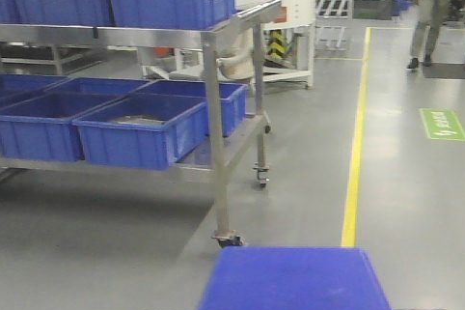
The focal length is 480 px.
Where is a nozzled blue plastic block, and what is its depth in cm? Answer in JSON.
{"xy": [55, 12], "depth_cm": 164.2}
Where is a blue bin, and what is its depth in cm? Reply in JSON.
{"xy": [123, 145], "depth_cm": 170.7}
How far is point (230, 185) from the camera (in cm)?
254.7
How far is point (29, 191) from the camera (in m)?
2.484
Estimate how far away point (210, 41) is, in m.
1.530
